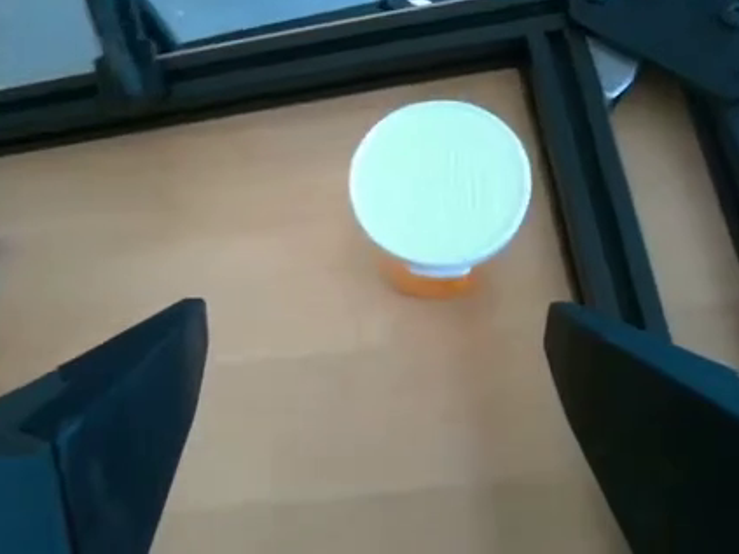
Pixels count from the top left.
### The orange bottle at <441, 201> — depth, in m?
Around 0.141 metres.

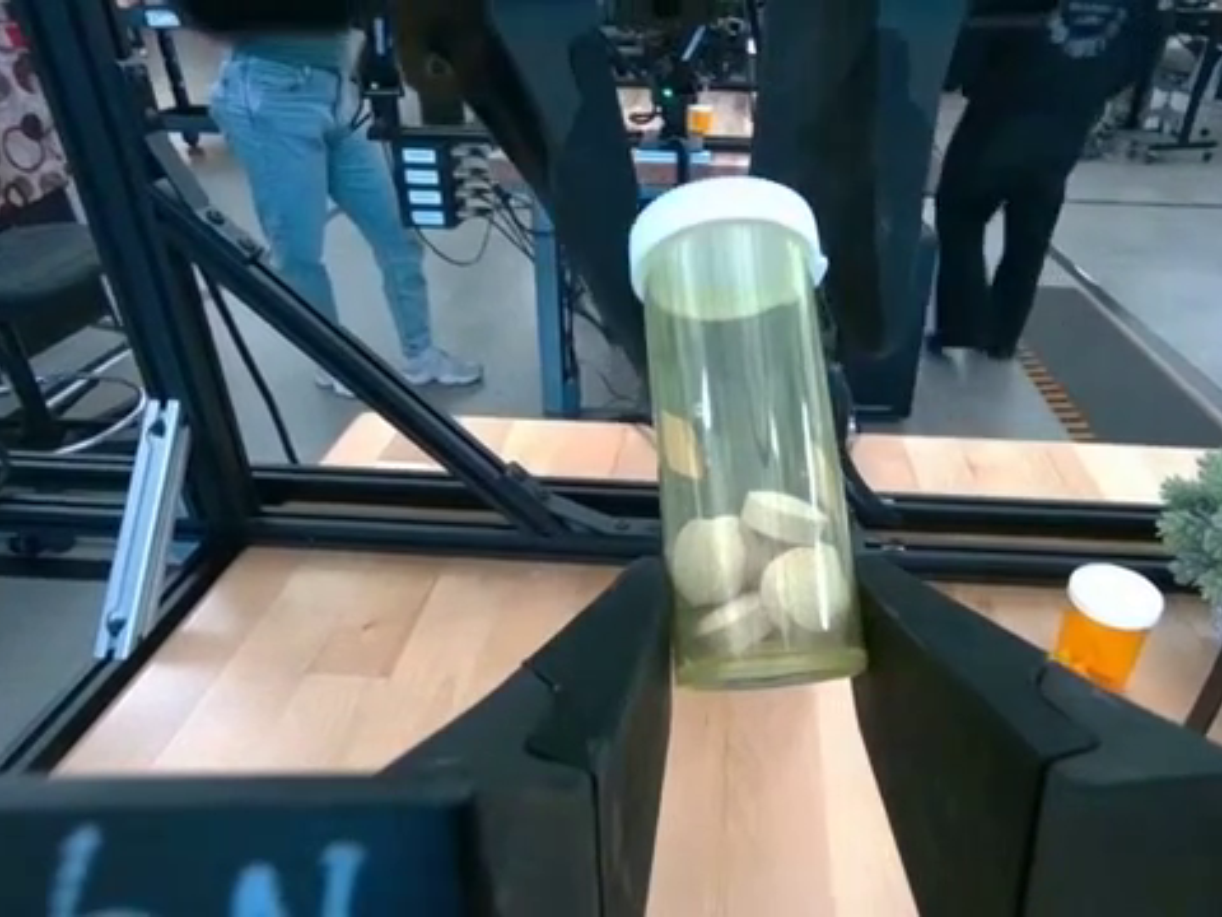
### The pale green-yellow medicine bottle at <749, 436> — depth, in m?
Around 0.100 metres.

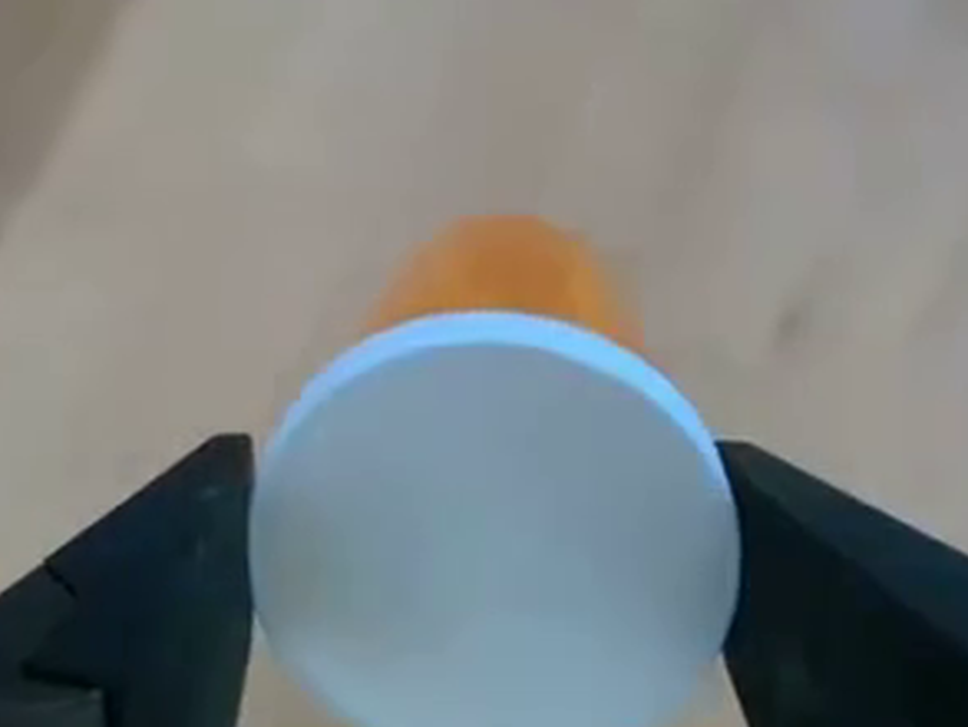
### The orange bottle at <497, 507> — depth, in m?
Around 0.096 metres.

